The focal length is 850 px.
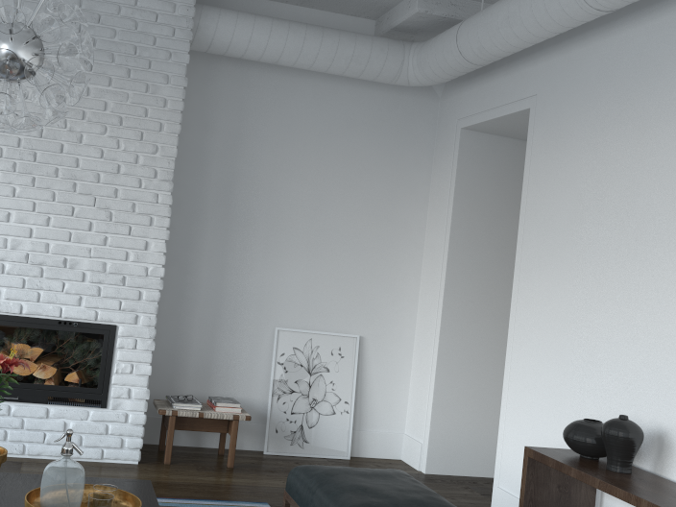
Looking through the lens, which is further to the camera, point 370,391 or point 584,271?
point 370,391

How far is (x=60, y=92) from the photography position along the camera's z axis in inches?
109

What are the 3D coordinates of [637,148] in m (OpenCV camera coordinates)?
(1.44, -0.51, 4.20)

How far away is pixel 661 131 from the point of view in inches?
159

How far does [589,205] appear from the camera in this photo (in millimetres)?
4529

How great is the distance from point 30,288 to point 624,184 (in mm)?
3395

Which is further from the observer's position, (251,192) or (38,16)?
(251,192)

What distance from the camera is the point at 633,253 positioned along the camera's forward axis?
415cm

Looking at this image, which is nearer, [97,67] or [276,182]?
[97,67]

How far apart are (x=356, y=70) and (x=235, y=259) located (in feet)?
5.16

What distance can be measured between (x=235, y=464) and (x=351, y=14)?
3301 millimetres

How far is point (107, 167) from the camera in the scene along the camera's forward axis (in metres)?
5.17

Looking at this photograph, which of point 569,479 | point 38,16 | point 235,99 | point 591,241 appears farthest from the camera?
point 235,99

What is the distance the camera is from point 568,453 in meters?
4.02

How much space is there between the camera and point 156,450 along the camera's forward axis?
5.69m

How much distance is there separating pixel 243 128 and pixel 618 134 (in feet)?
8.83

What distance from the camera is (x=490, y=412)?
6209 mm

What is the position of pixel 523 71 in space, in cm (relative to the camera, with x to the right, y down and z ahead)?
(115, -113, 533)

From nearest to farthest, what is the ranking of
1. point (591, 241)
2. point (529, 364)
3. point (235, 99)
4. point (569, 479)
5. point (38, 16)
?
point (38, 16), point (569, 479), point (591, 241), point (529, 364), point (235, 99)

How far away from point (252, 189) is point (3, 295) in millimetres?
1889

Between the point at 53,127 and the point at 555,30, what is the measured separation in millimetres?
2959

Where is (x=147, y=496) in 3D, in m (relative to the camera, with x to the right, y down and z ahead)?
(-0.72, 0.91, 3.19)

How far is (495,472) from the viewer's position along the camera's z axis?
5.15 m
